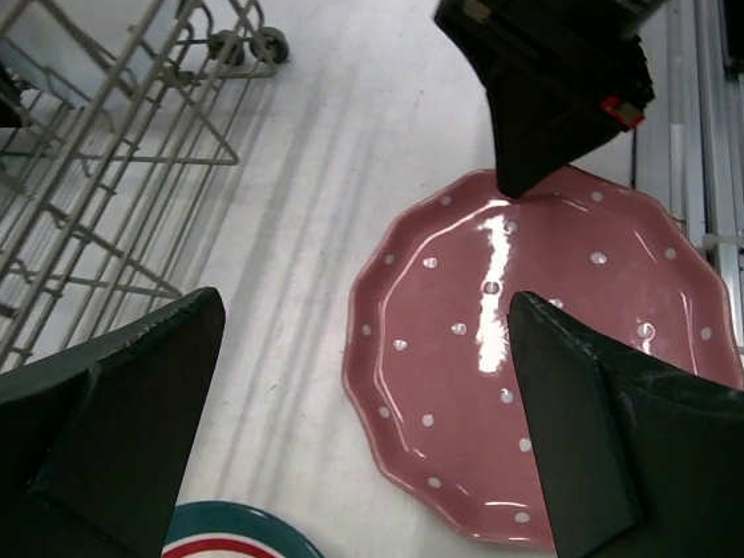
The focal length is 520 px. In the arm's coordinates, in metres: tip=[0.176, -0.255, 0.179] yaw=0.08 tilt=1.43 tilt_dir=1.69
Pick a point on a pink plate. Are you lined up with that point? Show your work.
Pink plate: pixel (591, 245)
Going straight down, the gripper lands at: (450, 419)
Error right in the picture ≈ 0.086 m
Error up in the picture ≈ 0.083 m
Picture right, in the arm's axes = (cos(yaw), sin(yaw)) = (cos(0.08), sin(0.08)) = (0.997, 0.080)
Picture up, in the arm's axes = (-sin(yaw), cos(yaw)) = (-0.080, 0.997)
Move = error right * picture right + error up * picture up = 0.086 * (0.997, 0.080) + 0.083 * (-0.080, 0.997) = (0.079, 0.090) m
Goal = tip + move = (0.176, -0.255) + (0.079, 0.090) = (0.255, -0.165) m
Distance to move = sqrt(0.079^2 + 0.090^2) = 0.120 m
Lined up (within 0.02 m)? 0.120 >= 0.02, so no
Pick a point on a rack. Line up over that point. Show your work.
Rack: pixel (104, 206)
Going straight down, the gripper lands at: (450, 419)
Error right in the picture ≈ -0.276 m
Error up in the picture ≈ 0.183 m
Picture right, in the arm's axes = (cos(yaw), sin(yaw)) = (cos(0.08), sin(0.08)) = (0.997, 0.080)
Picture up, in the arm's axes = (-sin(yaw), cos(yaw)) = (-0.080, 0.997)
Move = error right * picture right + error up * picture up = -0.276 * (0.997, 0.080) + 0.183 * (-0.080, 0.997) = (-0.290, 0.160) m
Goal = tip + move = (0.176, -0.255) + (-0.290, 0.160) = (-0.114, -0.095) m
Distance to move = sqrt((-0.290)^2 + 0.160^2) = 0.331 m
Already lined up (within 0.02 m)? 0.331 >= 0.02, so no
